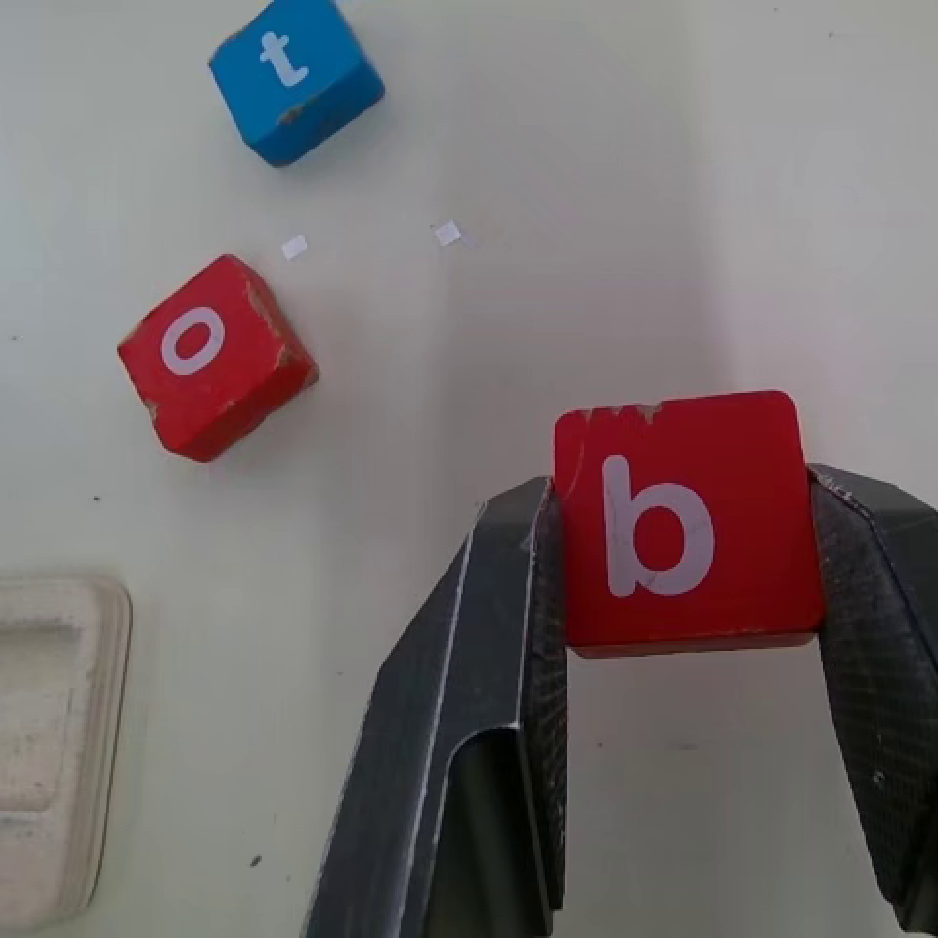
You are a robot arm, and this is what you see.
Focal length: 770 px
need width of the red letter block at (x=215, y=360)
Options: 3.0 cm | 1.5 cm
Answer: 3.0 cm
